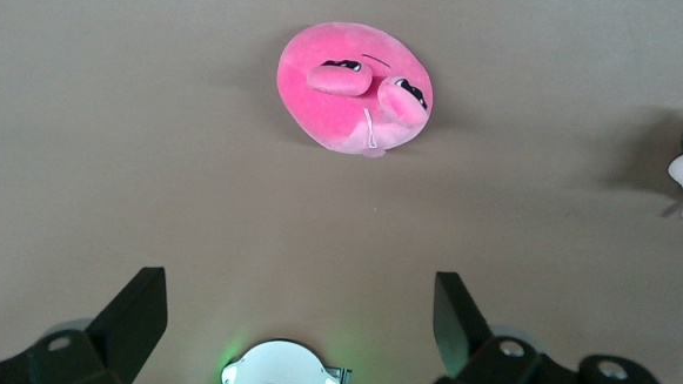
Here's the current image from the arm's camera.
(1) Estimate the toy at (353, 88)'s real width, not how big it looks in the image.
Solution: 17.7 cm
